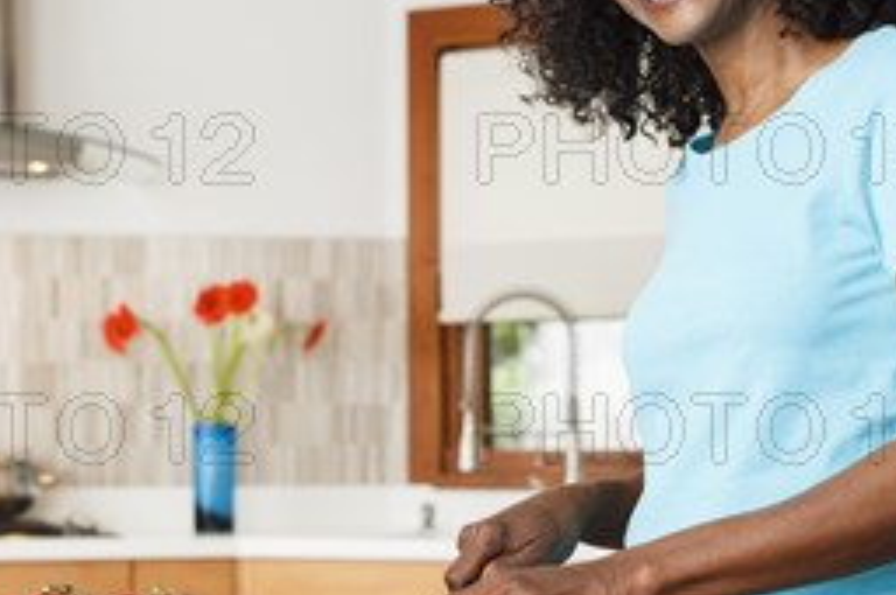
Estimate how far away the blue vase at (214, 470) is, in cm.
516.4
